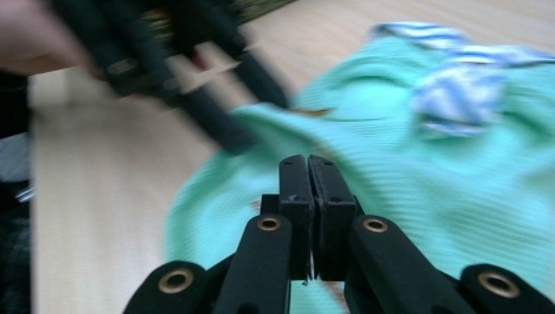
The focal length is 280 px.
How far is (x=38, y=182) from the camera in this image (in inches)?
8.01

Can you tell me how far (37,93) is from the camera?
281 mm

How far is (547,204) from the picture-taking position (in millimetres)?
133

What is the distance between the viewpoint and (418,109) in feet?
0.53

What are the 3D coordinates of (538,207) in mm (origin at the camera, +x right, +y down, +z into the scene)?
(123, 23, 132)

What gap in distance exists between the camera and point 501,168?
14.8 cm

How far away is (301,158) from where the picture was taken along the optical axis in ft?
0.33

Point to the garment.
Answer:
(420, 177)

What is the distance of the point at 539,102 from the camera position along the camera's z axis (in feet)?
0.53

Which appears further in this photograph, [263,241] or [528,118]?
[528,118]

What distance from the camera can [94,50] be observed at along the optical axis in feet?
0.36

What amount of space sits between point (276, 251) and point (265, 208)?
0.02 m

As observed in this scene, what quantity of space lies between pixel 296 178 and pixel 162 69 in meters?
0.08

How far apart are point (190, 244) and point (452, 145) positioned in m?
0.15

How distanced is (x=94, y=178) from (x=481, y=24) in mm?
315

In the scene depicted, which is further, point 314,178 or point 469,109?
point 469,109

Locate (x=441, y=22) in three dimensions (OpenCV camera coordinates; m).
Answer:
(0.138, -0.113, 0.235)

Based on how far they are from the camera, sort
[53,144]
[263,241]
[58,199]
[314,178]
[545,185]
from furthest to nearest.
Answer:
[53,144] → [58,199] → [545,185] → [314,178] → [263,241]
